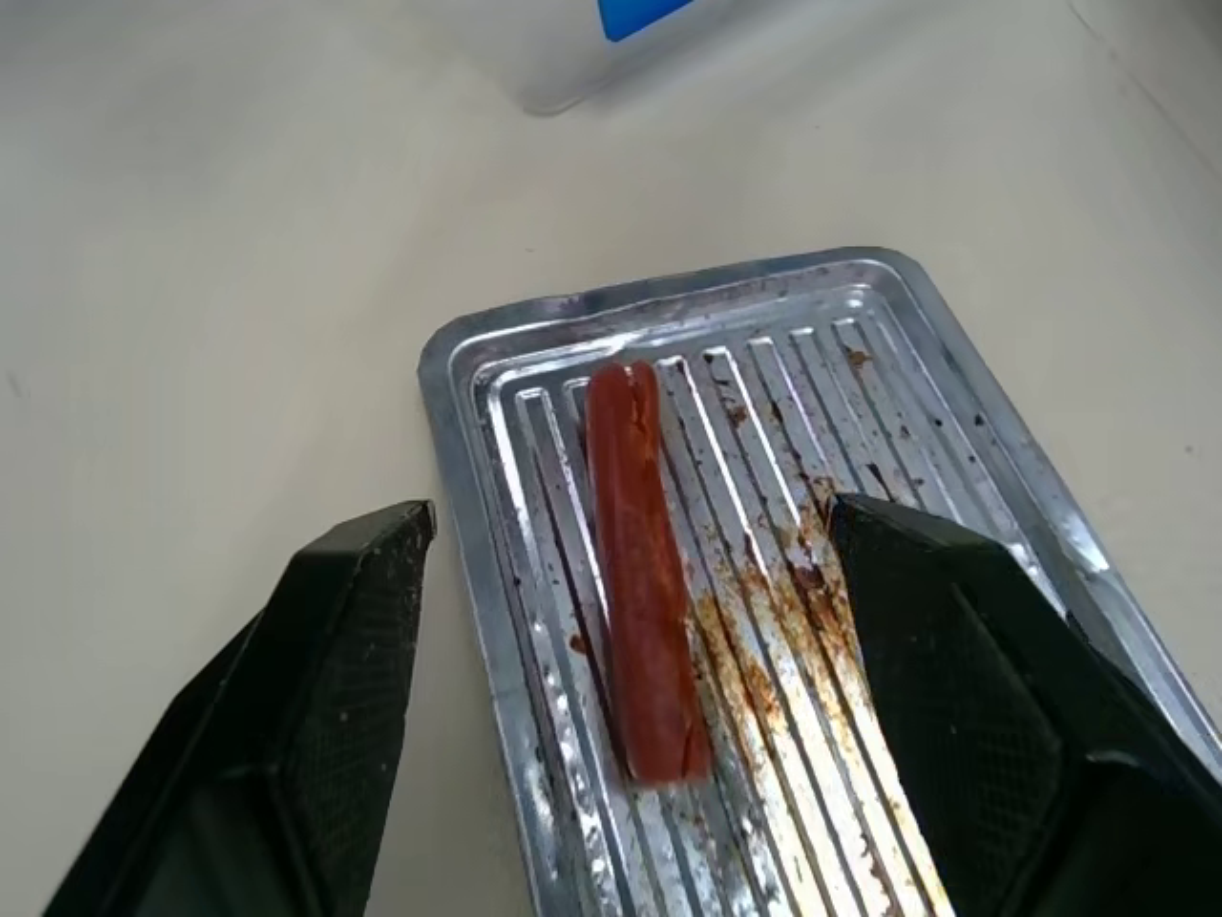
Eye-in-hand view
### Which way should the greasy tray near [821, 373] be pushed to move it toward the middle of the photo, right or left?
left

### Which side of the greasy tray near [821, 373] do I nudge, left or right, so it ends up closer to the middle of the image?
right

